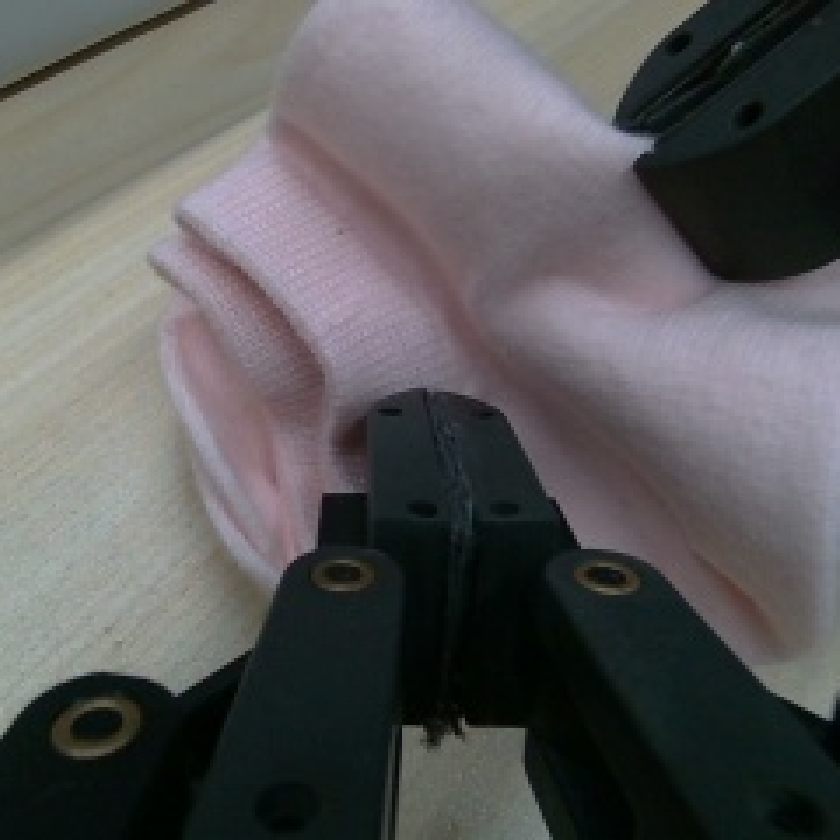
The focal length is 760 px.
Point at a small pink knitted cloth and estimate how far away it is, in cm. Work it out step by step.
Pixel: (533, 295)
Edges: (193, 193), (838, 574)
Span in pixels = √((838 - 193)² + (574 - 193)²) = 749 px
True span ≈ 7.9 cm
Distance = focal length · true span / span in pixels = 760 · 7.9 / 749 = 8.0 cm
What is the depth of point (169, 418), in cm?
12.6
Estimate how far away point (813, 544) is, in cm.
6.7
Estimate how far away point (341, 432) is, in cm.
9.1
